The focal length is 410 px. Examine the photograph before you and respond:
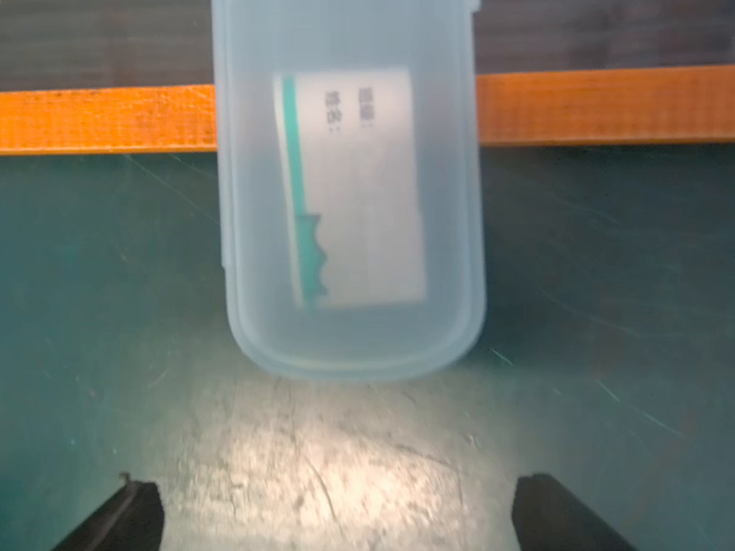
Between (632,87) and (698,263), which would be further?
(698,263)

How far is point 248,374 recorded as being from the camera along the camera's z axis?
0.518 feet

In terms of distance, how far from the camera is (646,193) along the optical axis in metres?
0.158

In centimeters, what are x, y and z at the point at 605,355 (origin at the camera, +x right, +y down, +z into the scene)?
(8.6, 2.8, 15.9)

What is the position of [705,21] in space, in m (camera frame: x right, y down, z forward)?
(0.109, -0.077, 0.147)

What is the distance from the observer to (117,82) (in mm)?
149

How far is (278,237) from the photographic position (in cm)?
12.0

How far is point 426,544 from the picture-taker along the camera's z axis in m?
0.157

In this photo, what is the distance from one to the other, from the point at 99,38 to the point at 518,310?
0.615 ft

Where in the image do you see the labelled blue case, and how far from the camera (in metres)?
(346, 187), 0.119 metres

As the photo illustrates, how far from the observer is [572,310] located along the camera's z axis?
15.9 cm

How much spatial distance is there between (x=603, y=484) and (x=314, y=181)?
0.485 ft

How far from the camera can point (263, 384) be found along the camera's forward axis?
0.158 metres

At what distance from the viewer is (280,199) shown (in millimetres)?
120

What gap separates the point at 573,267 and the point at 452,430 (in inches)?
2.85

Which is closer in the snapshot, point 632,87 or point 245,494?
point 632,87

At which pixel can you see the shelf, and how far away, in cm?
[3,117], 13.7 cm

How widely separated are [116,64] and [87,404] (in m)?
0.128
